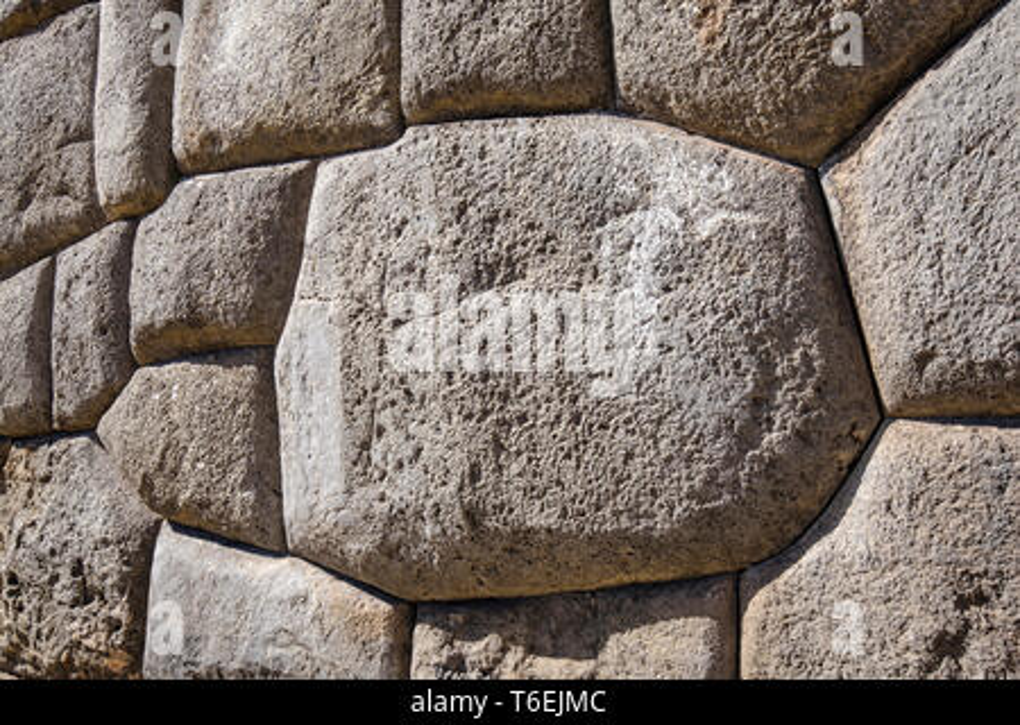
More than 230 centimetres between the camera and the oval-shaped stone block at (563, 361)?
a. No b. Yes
b
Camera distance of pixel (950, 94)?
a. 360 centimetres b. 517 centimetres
a
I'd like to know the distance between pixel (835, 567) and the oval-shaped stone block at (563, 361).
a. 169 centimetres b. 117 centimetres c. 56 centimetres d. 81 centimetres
d
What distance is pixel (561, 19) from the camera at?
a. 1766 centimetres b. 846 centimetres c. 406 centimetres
c
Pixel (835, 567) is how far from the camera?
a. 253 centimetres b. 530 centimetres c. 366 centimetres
c
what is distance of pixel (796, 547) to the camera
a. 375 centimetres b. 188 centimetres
a
